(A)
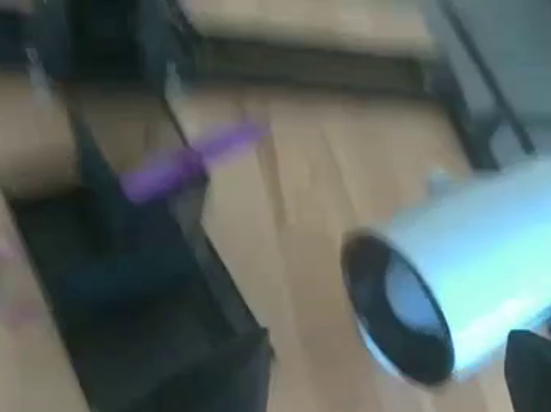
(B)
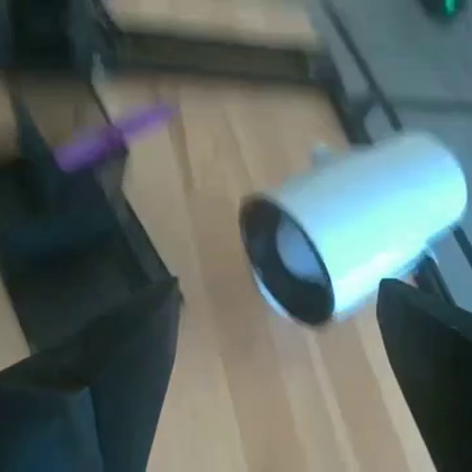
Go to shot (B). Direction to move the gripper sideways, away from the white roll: left.
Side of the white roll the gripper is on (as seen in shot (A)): left
